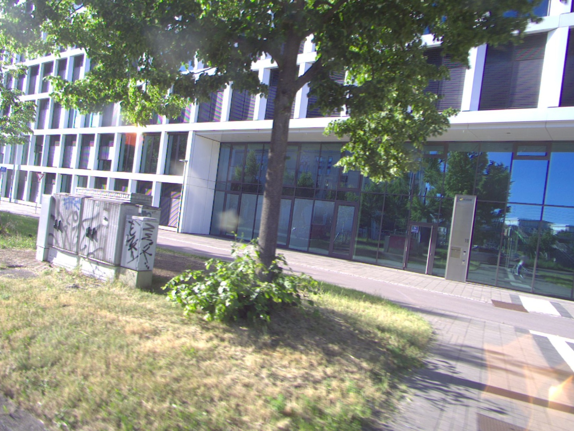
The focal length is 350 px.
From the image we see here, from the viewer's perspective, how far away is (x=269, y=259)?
5.15m

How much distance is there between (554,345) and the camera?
293 inches

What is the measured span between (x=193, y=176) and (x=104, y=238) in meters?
17.6

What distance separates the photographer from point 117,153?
27176 millimetres

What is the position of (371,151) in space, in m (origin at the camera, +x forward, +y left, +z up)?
(6.11, -1.43, 1.04)

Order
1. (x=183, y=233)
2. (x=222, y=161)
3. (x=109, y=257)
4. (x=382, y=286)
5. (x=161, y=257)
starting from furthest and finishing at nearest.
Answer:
1. (x=222, y=161)
2. (x=183, y=233)
3. (x=382, y=286)
4. (x=161, y=257)
5. (x=109, y=257)

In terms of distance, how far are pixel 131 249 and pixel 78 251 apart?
156cm

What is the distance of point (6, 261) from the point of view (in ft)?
22.3

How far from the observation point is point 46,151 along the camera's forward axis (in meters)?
32.5

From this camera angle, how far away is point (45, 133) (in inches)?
1281

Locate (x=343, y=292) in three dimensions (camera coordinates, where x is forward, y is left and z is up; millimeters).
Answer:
(9702, -1524, -2022)

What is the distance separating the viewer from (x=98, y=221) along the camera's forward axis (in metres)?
6.34

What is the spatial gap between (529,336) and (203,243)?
14800 millimetres

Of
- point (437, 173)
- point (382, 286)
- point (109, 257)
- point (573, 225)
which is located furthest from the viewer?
point (437, 173)

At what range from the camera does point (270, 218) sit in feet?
16.9

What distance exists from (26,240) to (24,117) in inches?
142

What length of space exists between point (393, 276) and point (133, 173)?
19.9 metres

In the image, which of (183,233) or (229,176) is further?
(229,176)

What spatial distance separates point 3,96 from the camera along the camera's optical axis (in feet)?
31.4

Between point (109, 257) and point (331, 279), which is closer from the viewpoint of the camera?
point (109, 257)

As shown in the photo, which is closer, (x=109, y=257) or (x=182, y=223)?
(x=109, y=257)

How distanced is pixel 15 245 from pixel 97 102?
546 cm

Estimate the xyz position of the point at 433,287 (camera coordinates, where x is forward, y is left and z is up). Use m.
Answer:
(13.65, -5.53, -2.61)
